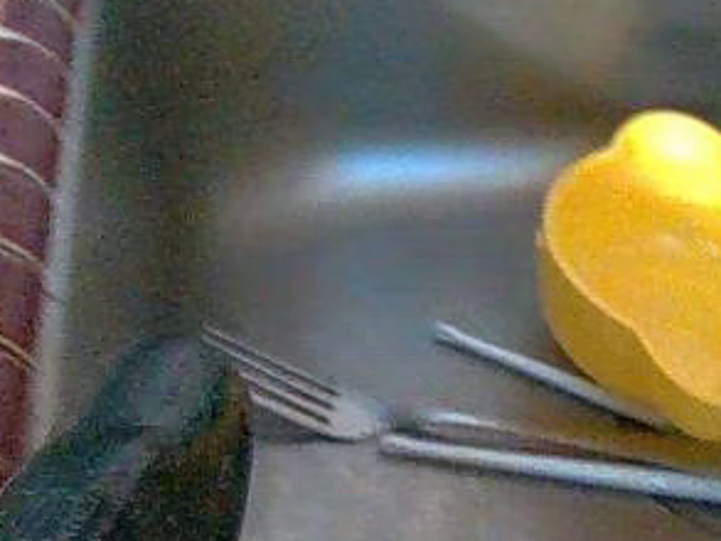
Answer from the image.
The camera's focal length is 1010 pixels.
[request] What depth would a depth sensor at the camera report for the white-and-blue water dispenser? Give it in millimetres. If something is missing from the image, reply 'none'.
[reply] none
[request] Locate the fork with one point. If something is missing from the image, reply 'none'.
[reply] 311,404
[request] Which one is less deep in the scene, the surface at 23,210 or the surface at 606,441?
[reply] surface at 23,210
